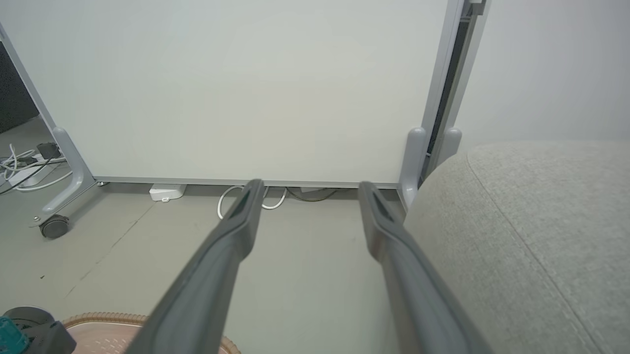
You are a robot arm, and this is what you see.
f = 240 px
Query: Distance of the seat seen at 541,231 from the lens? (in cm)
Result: It's about 16.8 cm away.
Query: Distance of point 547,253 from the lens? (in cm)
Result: It's about 15.5 cm away.
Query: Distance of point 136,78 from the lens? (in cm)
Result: It's about 55.2 cm away.
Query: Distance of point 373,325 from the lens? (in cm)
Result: It's about 44.2 cm away.
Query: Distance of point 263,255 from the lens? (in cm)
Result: It's about 58.0 cm away.
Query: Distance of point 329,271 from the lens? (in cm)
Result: It's about 53.9 cm away.
